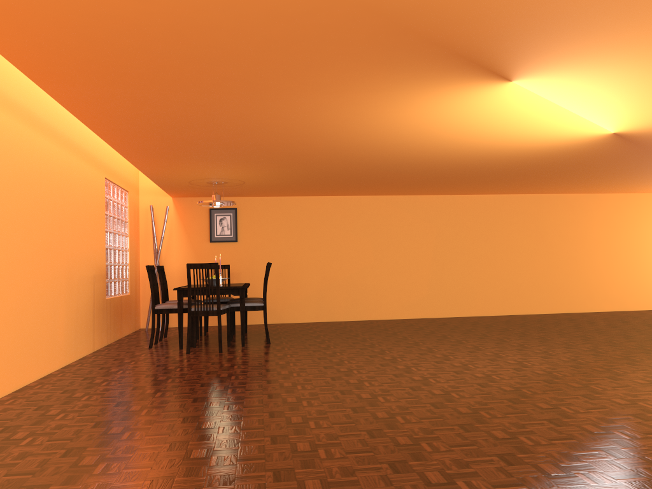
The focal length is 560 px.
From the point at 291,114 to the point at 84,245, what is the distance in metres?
2.56

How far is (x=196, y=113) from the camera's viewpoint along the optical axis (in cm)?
354

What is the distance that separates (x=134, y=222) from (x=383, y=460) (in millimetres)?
5735

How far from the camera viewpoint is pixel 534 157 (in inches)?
208

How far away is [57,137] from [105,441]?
285cm

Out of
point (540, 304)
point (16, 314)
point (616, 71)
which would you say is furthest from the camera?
point (540, 304)

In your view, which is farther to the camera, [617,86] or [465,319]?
[465,319]

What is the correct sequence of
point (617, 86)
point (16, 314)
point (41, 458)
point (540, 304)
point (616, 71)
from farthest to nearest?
point (540, 304)
point (16, 314)
point (617, 86)
point (616, 71)
point (41, 458)

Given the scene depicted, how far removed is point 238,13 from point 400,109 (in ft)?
5.29

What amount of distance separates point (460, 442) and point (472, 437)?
0.33 ft

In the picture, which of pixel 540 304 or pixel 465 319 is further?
pixel 540 304

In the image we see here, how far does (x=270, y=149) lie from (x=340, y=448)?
2.91 m

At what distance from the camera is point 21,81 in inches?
149

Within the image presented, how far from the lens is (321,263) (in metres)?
7.69

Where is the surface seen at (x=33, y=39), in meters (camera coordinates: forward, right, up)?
(2.37, -1.23, 0.86)

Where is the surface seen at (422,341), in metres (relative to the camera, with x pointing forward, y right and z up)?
(5.42, 0.93, -0.93)

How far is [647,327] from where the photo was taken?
6.10 meters

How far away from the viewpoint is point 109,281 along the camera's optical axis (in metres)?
5.94

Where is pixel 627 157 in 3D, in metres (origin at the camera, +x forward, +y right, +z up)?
(5.41, 2.89, 0.83)

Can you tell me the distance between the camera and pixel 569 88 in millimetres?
3208

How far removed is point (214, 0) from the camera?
81.2 inches

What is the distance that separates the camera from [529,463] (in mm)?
2053

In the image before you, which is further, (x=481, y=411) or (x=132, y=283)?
(x=132, y=283)
